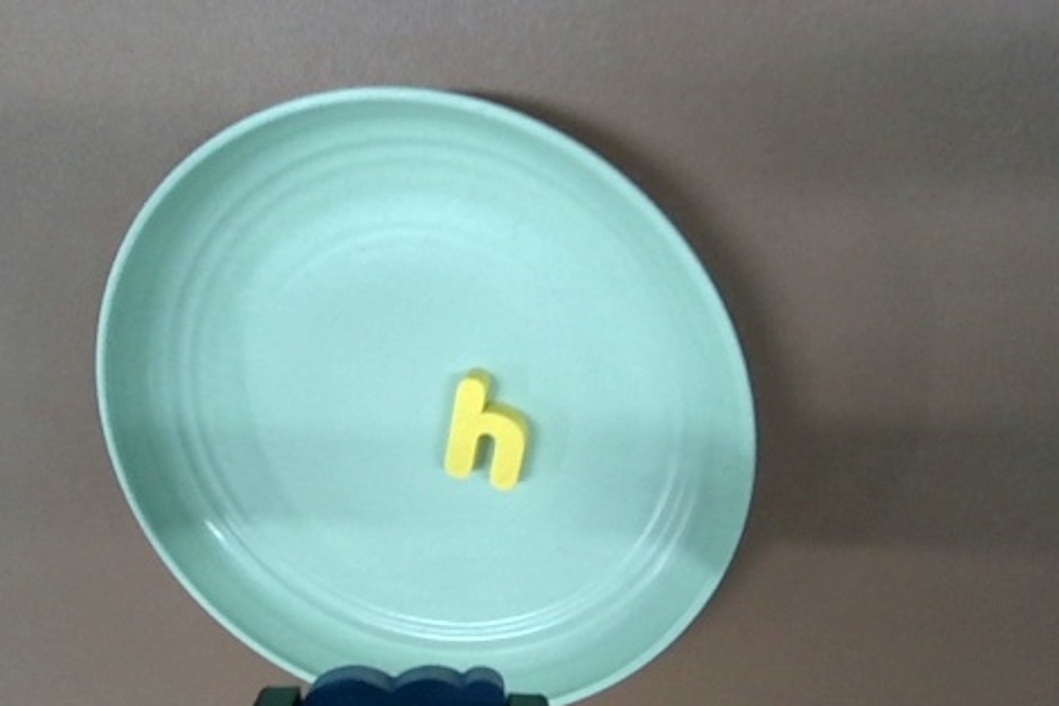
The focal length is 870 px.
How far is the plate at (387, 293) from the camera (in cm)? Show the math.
Actual size ≈ 19.5 cm
Edge pixels: (98, 357), (751, 422)
Size in the image = √((751 − 98)² + (422 − 357)²) = 656 px
Distance = focal length × actual size / size in the image = 870 × 19.5 / 656 = 25.9 cm
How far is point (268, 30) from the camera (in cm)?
24.5
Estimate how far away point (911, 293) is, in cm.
23.1
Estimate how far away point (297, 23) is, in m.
0.242
